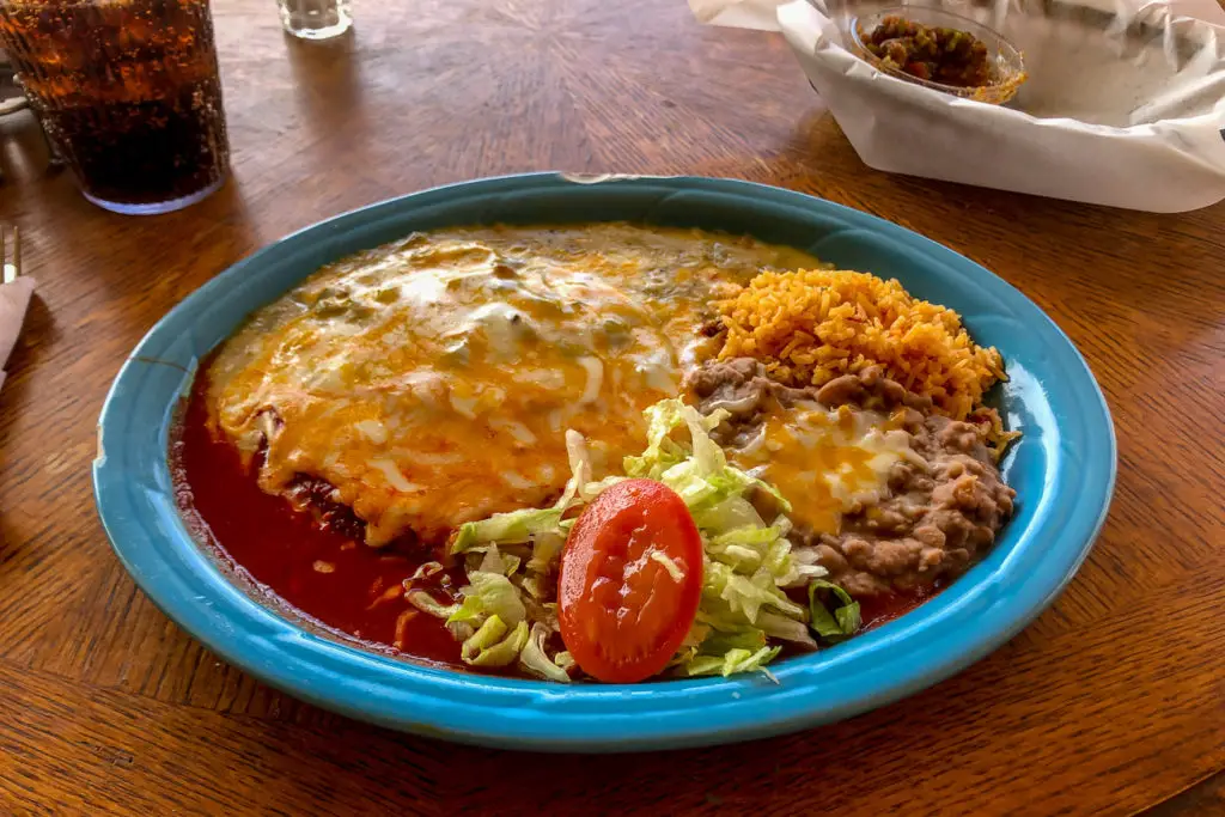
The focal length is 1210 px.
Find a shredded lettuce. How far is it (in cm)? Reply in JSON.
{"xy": [725, 572], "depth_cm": 36.9}
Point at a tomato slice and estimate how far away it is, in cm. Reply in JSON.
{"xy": [628, 581], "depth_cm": 35.2}
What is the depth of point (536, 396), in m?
0.42
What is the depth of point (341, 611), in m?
0.38
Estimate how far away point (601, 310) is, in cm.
46.2
